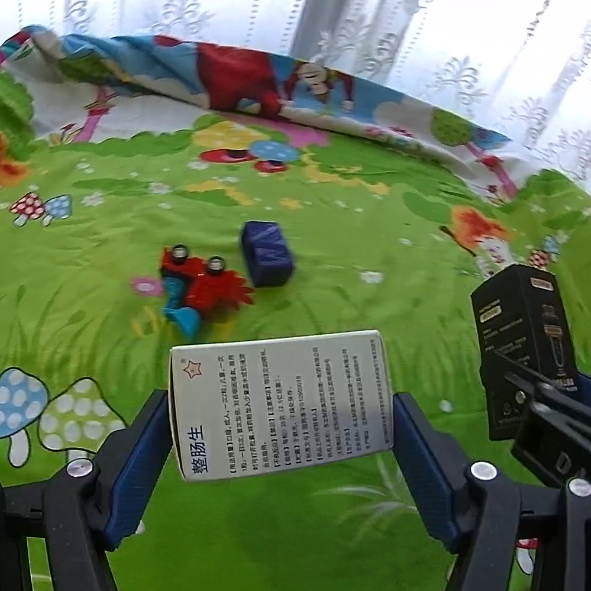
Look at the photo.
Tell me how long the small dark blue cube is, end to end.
approximately 53 mm

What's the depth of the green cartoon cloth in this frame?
approximately 236 mm

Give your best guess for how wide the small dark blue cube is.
approximately 34 mm

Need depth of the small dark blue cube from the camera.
approximately 263 mm

